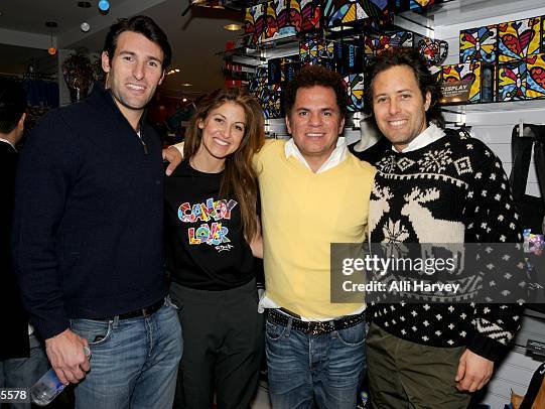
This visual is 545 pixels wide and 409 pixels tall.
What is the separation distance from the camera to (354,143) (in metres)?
2.84

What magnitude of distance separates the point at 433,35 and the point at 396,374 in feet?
6.18

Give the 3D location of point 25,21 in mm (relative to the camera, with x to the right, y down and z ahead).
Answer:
(-4074, -3018, 7772)

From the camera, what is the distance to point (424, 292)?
5.85ft

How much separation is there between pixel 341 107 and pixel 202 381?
142 centimetres

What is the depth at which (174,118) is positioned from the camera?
10.0ft

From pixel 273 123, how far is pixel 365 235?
4.72 feet

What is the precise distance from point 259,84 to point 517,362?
2369 millimetres

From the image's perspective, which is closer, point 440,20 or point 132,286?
point 132,286

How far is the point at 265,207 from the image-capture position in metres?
2.19

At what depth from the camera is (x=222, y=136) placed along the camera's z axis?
2.13 metres

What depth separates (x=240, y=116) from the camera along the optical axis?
86.2 inches

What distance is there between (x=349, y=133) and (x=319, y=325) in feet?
5.25

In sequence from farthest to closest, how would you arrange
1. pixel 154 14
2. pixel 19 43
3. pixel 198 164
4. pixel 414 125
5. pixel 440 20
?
pixel 19 43, pixel 154 14, pixel 440 20, pixel 198 164, pixel 414 125

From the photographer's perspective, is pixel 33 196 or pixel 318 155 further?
pixel 318 155

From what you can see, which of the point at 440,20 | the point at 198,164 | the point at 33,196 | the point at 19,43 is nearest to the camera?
the point at 33,196

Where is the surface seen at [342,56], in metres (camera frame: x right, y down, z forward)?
(0.41, -0.87, 2.76)

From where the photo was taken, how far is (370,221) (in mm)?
1961

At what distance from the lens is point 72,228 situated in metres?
1.65

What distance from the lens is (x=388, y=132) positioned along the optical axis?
1.86m

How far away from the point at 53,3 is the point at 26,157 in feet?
20.7

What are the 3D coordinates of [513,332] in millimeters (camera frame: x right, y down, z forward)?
(836, 446, 1625)

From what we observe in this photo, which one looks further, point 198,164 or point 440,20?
point 440,20
